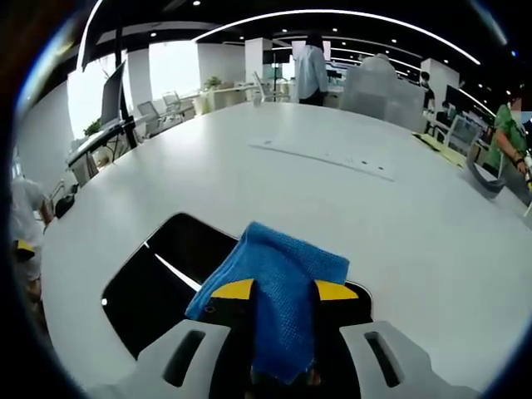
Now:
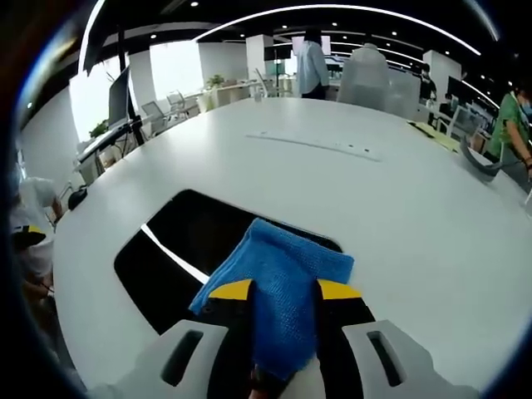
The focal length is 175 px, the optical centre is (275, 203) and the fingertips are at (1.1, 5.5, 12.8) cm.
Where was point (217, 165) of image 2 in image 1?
[213, 173]
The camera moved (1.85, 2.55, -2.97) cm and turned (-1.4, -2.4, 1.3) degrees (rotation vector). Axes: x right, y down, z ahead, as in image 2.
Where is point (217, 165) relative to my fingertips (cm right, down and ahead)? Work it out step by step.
Same point in image 1: (213, 173)
Lens distortion: too large to triangulate
Depth ≈ 29.6 cm
Right of the camera ≈ -10.5 cm
Down from the camera ≈ -6.8 cm
Offset = (right, down, depth) - fingertips = (-10.5, -6.8, 29.6) - (1.1, 5.5, 12.8) = (-11.6, -12.3, 16.8) cm
Between the fingers? no
